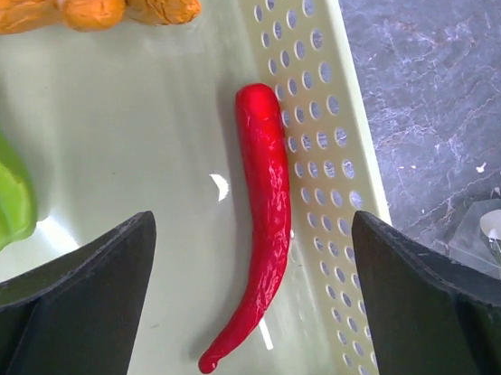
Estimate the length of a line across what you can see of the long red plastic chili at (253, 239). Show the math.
True size: about 14.1 cm
Endpoints: (238, 346), (274, 92)
Size in the image = sqrt((274 - 238)^2 + (346 - 92)^2) = 257 px
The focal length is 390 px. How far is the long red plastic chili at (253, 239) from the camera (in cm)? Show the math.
Depth = focal length * true size / size in the image = 390 * 14.1 / 257 = 21.4 cm
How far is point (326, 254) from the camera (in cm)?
21.7
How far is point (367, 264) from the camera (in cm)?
12.7
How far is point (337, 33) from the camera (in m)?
0.160
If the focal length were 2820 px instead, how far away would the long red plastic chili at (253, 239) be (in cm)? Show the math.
Depth = focal length * true size / size in the image = 2820 * 14.1 / 257 = 154.7 cm
